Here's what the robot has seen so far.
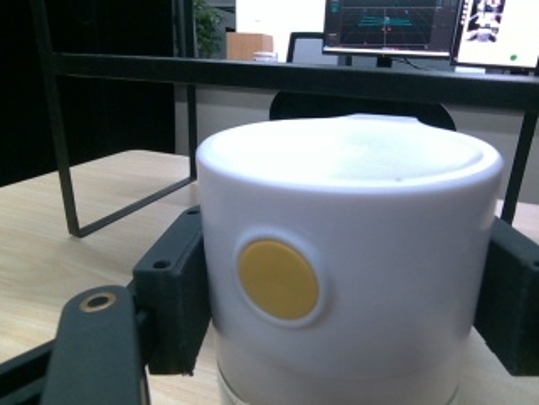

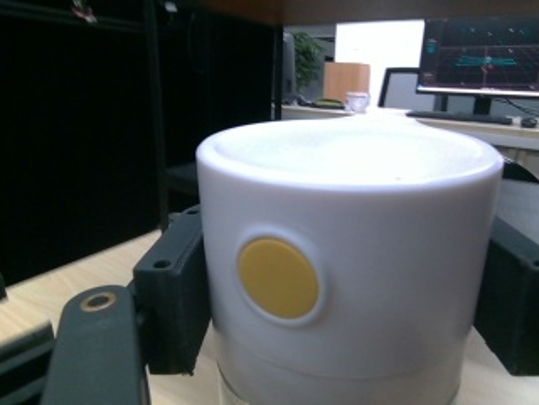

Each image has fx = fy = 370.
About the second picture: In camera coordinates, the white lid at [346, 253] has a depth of 0.055 metres.
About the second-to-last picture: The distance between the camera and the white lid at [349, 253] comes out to 0.059 metres.
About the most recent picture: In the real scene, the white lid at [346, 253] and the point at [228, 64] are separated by 1.696 metres, point to point.
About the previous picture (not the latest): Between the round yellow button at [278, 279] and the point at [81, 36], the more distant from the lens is the point at [81, 36].
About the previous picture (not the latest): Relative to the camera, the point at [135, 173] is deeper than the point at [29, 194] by 0.098 metres.
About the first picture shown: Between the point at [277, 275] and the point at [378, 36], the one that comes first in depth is the point at [277, 275].
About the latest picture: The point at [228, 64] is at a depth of 1.626 metres.
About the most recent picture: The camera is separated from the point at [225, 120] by 1.714 metres.
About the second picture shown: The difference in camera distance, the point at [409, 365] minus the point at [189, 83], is -1.566 metres.
